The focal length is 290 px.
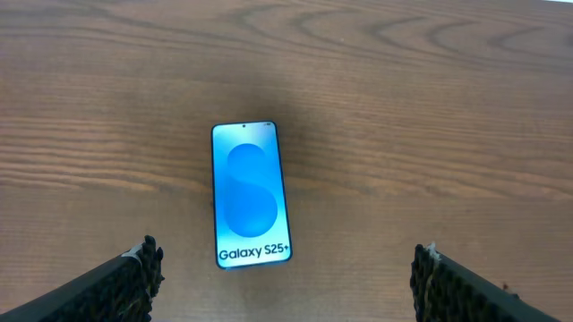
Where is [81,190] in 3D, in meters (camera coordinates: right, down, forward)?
(-0.215, 0.031, 0.298)

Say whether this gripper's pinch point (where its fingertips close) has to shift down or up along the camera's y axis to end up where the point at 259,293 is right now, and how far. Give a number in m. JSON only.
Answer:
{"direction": "down", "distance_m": 0.094}

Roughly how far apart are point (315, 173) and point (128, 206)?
201 mm

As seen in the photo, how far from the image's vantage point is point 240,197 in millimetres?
304

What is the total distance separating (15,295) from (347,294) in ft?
0.999

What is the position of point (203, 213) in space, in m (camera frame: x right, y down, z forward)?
(-0.089, 0.054, 0.303)

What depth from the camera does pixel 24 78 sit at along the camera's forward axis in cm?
34.0

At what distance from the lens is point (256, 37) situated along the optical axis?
15.73 inches

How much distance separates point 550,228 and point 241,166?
0.364 meters

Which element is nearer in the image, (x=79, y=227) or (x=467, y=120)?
(x=79, y=227)

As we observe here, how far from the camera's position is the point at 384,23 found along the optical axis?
0.435 meters

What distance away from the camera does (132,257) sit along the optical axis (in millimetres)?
88

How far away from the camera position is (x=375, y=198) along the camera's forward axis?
32.8 cm

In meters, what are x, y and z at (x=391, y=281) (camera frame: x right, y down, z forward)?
(0.105, 0.123, 0.296)

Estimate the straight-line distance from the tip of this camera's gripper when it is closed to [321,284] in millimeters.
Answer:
215

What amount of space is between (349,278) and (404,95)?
0.246m

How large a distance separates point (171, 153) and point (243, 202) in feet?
0.332

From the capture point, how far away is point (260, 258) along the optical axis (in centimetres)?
28.4

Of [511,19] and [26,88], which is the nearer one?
[26,88]

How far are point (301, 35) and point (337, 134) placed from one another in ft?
0.526

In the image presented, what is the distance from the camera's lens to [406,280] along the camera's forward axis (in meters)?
0.298

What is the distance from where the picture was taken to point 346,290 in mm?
289

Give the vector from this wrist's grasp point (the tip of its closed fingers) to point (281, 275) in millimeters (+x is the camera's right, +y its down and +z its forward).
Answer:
(-6, 79, 193)

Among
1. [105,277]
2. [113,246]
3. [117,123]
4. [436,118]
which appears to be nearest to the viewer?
[105,277]

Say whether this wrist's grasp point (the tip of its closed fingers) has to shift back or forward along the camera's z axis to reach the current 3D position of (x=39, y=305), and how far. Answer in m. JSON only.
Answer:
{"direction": "back", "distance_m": 0.035}

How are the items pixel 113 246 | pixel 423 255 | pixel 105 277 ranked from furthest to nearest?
pixel 113 246 > pixel 423 255 > pixel 105 277

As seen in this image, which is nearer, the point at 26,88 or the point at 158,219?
the point at 158,219
